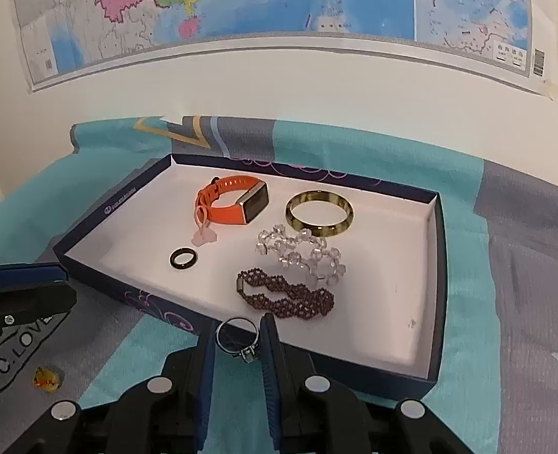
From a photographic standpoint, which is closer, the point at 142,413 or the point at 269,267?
the point at 142,413

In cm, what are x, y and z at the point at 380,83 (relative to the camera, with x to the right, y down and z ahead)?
(11.5, -15.7, 30.8)

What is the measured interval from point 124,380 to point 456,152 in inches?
14.83

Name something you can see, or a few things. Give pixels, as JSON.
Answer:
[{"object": "thin silver ring", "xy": [233, 335]}]

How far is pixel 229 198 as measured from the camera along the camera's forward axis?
31.3cm

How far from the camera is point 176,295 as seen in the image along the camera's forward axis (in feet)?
0.71

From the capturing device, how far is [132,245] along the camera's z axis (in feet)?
0.86

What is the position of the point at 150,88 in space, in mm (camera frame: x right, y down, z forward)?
(-191, -219, 423)

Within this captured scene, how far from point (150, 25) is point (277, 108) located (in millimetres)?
226

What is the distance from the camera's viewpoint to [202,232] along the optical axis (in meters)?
0.27

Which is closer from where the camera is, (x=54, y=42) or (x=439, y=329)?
(x=439, y=329)

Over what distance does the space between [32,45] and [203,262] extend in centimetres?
67.2

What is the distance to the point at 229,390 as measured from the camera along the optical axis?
16.0cm

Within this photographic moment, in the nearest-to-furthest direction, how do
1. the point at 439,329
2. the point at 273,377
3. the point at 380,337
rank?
the point at 273,377, the point at 439,329, the point at 380,337

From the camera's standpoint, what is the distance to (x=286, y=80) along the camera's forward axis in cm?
34.8

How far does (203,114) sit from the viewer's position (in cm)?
41.7

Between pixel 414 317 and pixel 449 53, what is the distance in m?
0.26

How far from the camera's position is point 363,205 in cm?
29.1
